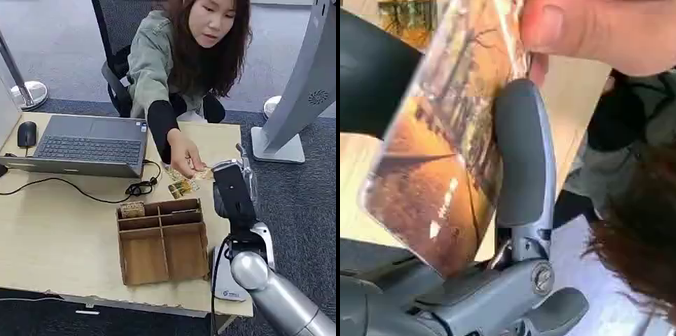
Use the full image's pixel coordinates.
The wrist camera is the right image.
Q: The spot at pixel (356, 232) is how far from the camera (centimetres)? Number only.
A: 37.5
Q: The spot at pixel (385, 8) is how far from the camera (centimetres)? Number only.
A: 34.6
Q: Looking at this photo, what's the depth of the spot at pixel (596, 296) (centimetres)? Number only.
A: 204.7
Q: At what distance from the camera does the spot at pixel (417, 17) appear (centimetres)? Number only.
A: 36.6
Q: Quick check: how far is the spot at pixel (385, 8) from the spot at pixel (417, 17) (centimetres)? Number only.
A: 2.9
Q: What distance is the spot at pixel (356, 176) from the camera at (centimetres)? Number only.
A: 36.2
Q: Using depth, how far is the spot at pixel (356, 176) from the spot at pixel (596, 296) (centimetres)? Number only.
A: 186.6
